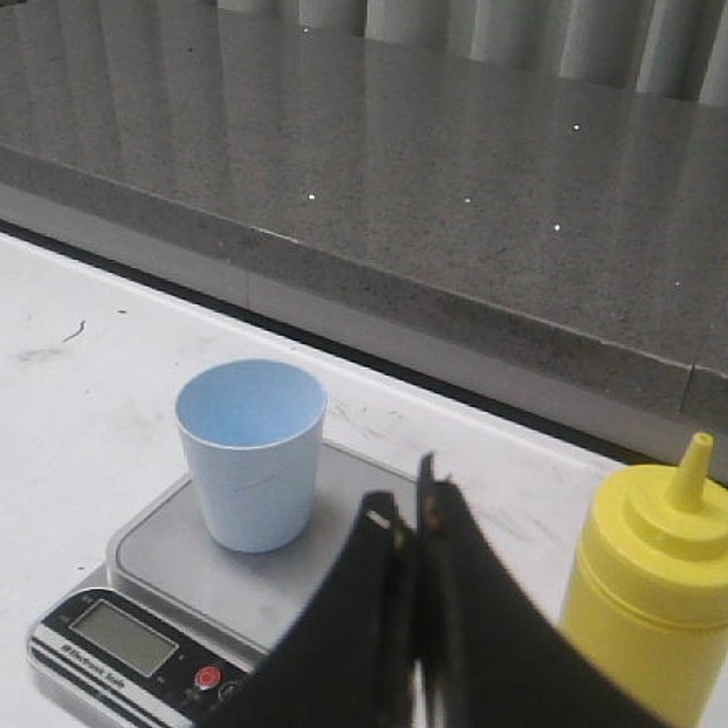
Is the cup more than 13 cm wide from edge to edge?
no

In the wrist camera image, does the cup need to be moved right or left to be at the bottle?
right

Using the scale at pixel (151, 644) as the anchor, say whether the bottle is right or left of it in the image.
right

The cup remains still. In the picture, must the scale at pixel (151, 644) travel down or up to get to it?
up

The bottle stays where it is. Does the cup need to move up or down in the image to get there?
down

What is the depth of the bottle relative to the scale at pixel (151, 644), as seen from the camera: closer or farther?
closer

